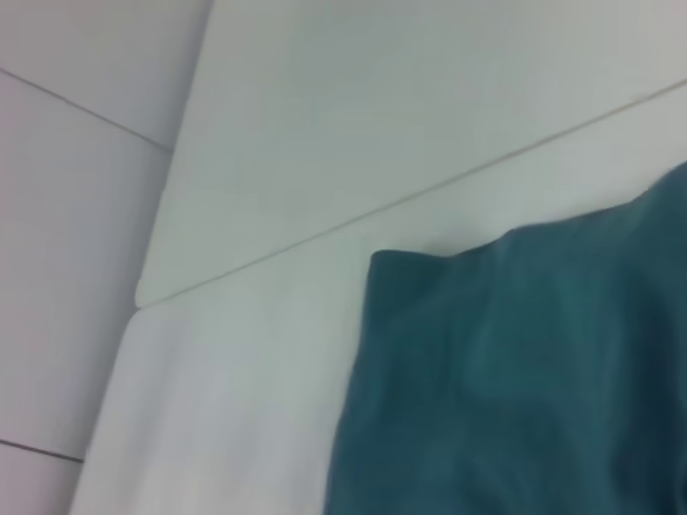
is the spot at x=290, y=11 nearer to camera compared to the spot at x=386, y=6
(Y/N)
N

Would you say the spot at x=479, y=55 is behind the spot at x=484, y=505, depth-wise, from the camera's view? (Y/N)
Y

The spot at x=433, y=472 to the spot at x=484, y=505, how far in centimetres? Leave out the unit.
4.2

If I'm looking through this camera, how far away is the spot at x=477, y=508 in centimetres? Leave out the unit.
37.4

how far away is the spot at x=290, y=11 from the spot at x=479, y=55
Give it in centimetres. Leave out the unit.
36.6

What's the range from the camera to the spot at x=433, y=472 in centimetres? Leave out the unit.
41.0

Say the depth of the spot at x=532, y=480. Give it in centimetres. Leave out the unit.
36.2

In the actual world, the spot at x=477, y=508 is how far from the spot at x=386, y=6 in centimetres? Leave out the unit.
46.6

